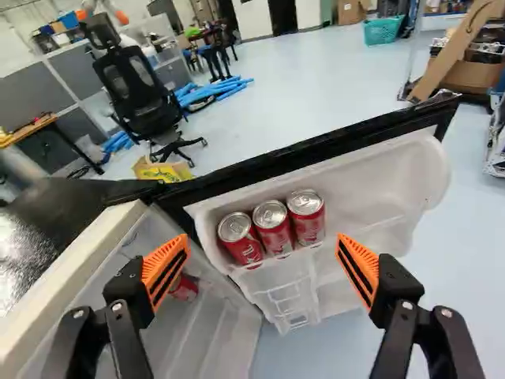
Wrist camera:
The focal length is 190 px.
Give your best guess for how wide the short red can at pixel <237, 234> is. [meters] 0.049 meters.
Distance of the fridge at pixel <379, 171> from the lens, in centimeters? 30.4 centimeters.
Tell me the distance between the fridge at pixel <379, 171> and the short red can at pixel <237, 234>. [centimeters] 24.8 centimeters.
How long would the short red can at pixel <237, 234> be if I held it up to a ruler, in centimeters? 8.8 centimeters.
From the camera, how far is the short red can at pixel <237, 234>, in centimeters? 27.9 centimeters.
